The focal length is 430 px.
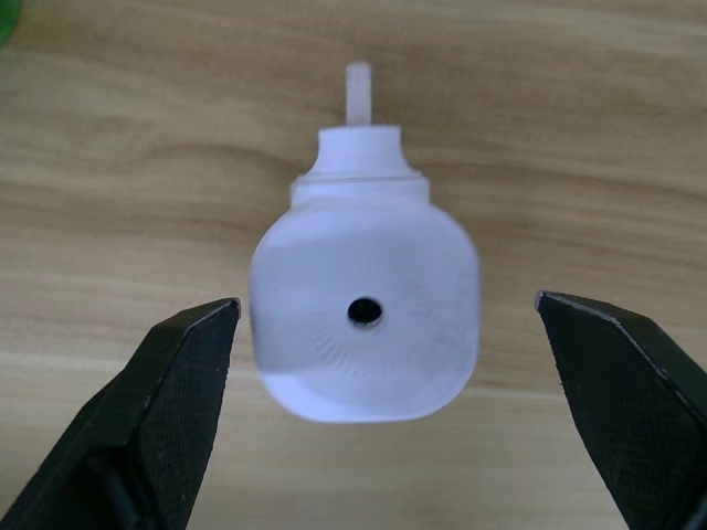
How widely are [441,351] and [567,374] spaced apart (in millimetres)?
27

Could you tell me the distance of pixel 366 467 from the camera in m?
0.164

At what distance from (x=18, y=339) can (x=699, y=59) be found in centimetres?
23.2

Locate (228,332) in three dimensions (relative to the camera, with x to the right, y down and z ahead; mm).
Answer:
(-26, 15, 89)

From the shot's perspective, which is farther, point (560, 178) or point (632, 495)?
point (560, 178)

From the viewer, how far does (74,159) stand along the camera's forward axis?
0.421 feet

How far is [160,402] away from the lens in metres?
0.063

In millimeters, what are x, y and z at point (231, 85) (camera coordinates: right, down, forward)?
(-35, -51, 123)

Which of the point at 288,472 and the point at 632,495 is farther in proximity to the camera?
the point at 288,472

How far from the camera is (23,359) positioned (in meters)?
0.144

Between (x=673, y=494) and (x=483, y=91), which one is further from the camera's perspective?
(x=483, y=91)

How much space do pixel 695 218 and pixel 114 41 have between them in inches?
7.23

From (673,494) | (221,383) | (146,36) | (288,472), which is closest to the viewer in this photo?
(673,494)

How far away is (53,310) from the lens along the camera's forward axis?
140 mm

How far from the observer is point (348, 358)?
9.4 cm

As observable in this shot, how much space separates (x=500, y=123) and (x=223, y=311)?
0.321 ft

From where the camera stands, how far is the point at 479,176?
0.132m

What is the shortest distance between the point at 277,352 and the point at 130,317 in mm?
72

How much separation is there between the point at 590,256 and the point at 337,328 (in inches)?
3.72

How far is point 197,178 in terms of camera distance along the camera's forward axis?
13.0cm

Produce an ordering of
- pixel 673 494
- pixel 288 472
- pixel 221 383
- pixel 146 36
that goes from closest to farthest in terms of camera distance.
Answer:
pixel 673 494
pixel 221 383
pixel 146 36
pixel 288 472

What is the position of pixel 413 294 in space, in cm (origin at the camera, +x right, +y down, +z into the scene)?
(1.3, 0.7, 9.2)

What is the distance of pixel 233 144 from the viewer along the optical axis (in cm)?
12.7
